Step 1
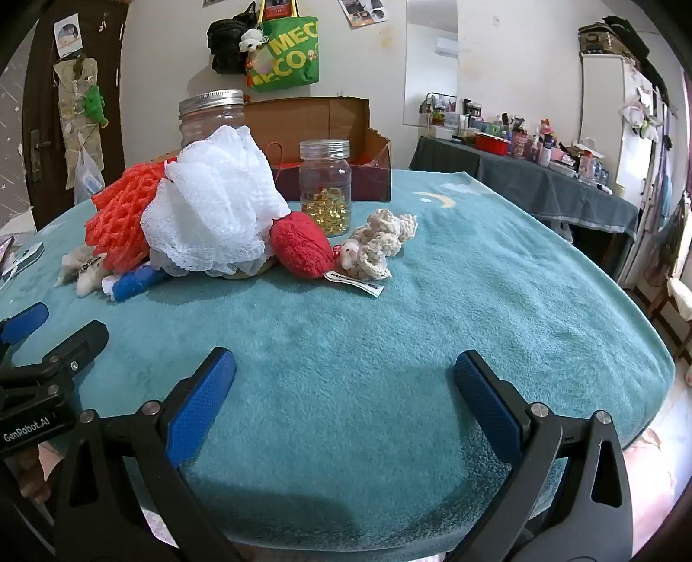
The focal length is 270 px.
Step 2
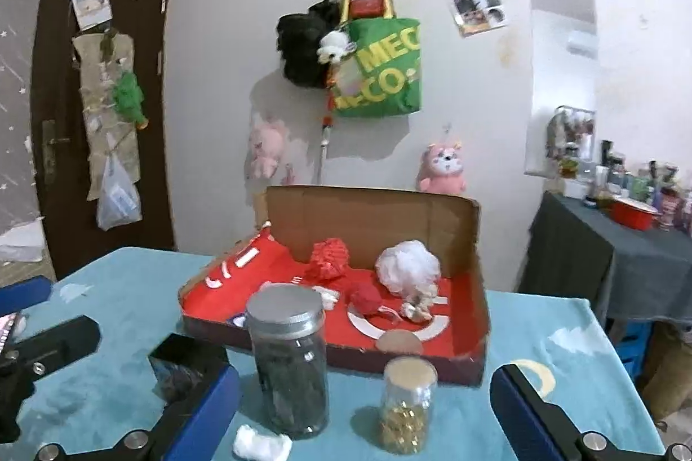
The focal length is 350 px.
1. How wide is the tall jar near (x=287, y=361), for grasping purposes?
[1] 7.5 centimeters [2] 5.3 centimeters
2
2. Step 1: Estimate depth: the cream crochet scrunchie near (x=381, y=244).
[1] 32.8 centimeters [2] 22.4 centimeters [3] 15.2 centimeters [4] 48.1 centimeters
3
